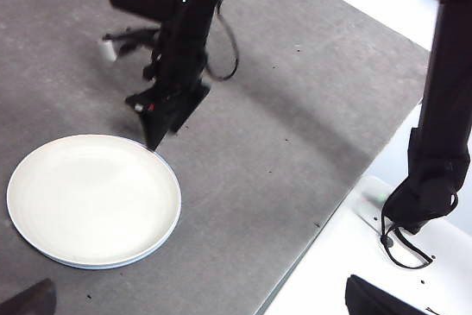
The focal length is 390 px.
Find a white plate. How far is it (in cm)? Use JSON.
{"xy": [92, 198], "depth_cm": 50.6}
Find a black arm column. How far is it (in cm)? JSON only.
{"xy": [437, 116], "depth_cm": 47.6}
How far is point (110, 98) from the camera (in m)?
0.622
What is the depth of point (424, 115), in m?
0.483
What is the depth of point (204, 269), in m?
0.486
